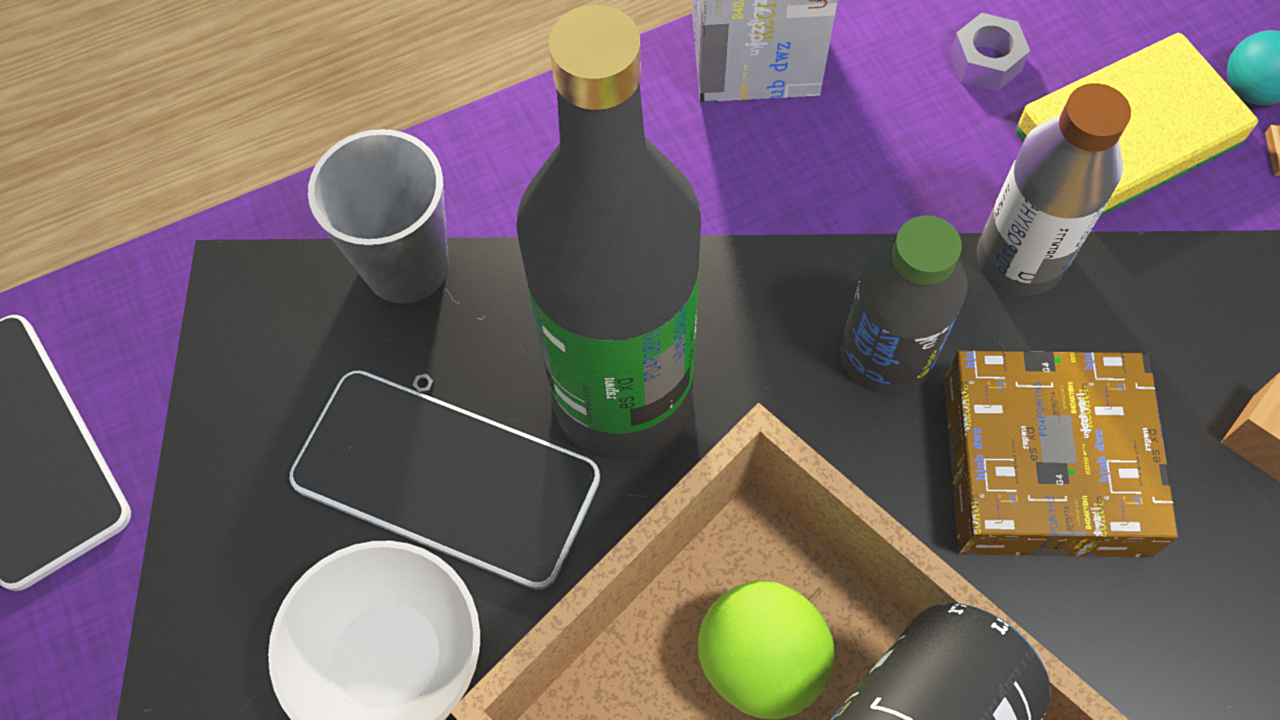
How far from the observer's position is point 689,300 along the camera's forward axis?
1.801 feet

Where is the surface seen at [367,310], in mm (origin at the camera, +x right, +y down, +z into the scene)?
(-154, -28, 715)

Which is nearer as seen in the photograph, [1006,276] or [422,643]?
[422,643]

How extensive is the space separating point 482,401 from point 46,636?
25.0cm

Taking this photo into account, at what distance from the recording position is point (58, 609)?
0.649 m

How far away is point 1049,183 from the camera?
0.620m

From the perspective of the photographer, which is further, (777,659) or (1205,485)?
(1205,485)

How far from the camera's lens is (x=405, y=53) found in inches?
67.22

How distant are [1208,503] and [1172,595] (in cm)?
5.5

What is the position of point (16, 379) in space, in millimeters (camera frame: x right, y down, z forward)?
(-340, 11, 693)

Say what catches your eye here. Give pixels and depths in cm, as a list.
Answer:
- nut (993, 38): 77.4 cm
- sponge (1164, 117): 72.9 cm

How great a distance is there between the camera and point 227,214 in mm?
743

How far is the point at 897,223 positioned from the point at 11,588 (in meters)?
0.515

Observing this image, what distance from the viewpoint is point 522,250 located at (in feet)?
1.693

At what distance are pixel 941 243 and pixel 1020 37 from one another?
0.238 metres

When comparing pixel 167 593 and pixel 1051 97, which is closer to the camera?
pixel 167 593

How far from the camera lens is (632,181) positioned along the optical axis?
0.472 meters

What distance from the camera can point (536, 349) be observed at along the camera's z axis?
2.308 feet
